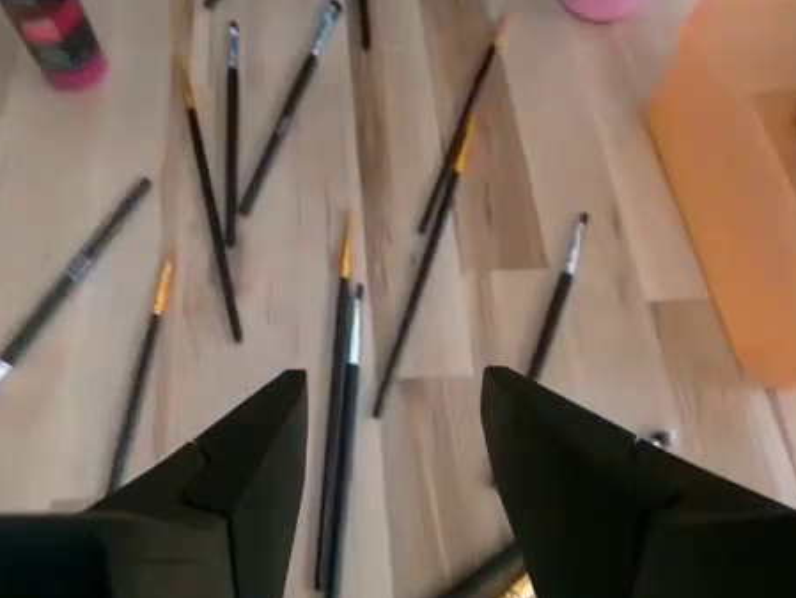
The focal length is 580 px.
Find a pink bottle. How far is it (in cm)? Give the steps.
Pixel: (45, 20)
Edges: (22, 37), (80, 2)
Span in pixels = √((80 − 22)² + (37 − 2)²) = 68 px
Actual span ≈ 3.2 cm
Depth = focal length × actual span ÷ span in pixels = 580 × 3.2 ÷ 68 = 27.3 cm
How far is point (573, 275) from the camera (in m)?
0.271
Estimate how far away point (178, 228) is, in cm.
27.5
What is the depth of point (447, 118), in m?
0.309
